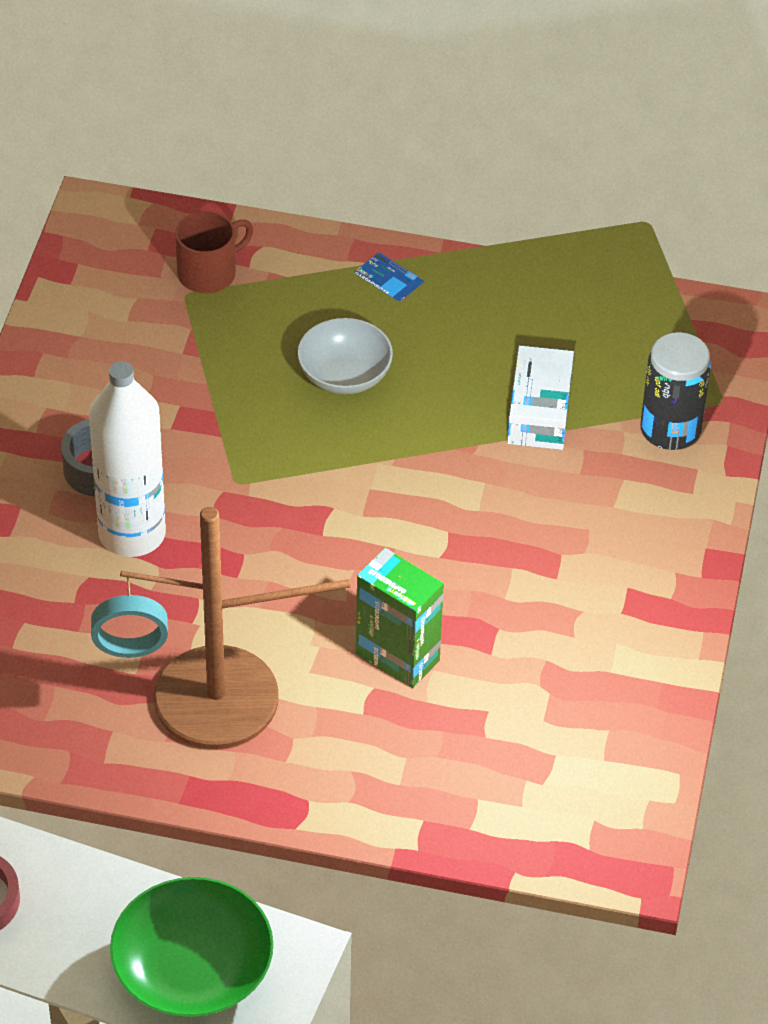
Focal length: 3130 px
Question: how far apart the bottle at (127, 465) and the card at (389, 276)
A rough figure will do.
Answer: 0.6 m

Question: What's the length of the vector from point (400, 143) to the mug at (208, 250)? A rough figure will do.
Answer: 1.5 m

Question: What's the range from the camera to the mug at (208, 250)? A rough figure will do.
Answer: 4.4 m

